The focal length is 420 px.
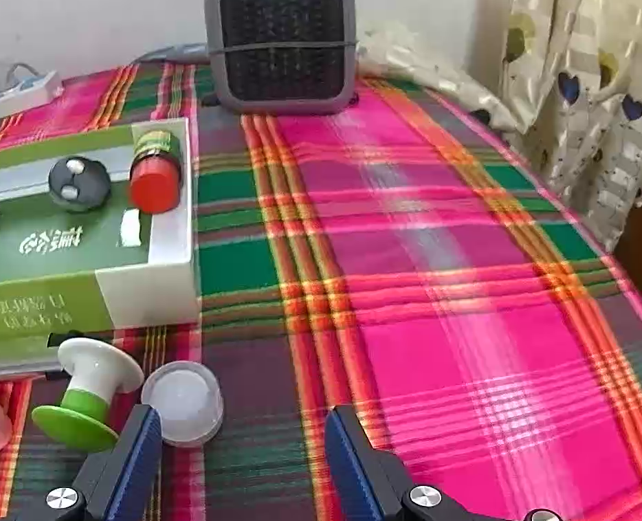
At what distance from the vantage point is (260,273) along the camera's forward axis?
0.199 meters

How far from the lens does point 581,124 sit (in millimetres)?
541

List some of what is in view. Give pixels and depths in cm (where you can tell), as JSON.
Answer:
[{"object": "clear round lid", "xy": [184, 401]}, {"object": "red-capped bottle", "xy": [156, 170], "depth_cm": 21.3}, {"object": "black disc", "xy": [80, 183], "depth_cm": 22.1}, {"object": "plaid cloth", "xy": [448, 295], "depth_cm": 19.8}, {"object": "green-and-white spool", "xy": [87, 390], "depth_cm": 11.9}, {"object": "grey heater", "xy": [280, 36], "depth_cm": 29.5}]

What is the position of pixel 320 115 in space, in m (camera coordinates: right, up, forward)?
(0.003, 0.124, 0.349)

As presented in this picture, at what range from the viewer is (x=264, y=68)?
308 millimetres

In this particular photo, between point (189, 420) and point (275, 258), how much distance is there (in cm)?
10.0

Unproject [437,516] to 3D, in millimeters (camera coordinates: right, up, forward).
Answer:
(25, -49, 70)

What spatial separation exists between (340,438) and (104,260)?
0.158 metres

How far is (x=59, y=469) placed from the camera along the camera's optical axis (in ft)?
0.384

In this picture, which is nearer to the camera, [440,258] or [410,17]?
[440,258]

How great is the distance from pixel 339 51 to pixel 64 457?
32.1 cm

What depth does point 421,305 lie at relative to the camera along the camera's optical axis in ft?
0.628

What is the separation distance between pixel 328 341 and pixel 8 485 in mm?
141

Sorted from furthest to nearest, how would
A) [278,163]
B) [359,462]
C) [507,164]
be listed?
[507,164] → [278,163] → [359,462]

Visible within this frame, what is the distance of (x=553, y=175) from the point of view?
1.918 ft

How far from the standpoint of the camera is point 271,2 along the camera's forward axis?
0.908 feet

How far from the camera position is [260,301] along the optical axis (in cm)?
18.6

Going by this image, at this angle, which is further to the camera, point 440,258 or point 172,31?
point 172,31
